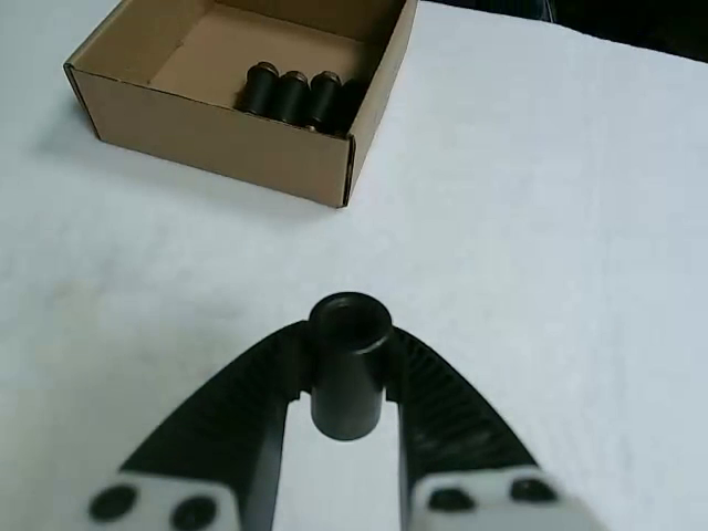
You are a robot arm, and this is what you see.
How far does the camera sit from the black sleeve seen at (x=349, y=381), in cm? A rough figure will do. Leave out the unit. 12
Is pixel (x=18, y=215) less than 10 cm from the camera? No
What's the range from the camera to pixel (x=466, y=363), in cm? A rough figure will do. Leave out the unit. 24
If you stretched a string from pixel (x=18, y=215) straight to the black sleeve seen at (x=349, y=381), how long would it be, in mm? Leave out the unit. 227
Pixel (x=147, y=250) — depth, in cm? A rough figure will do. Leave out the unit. 25
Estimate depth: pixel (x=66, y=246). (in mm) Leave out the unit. 250
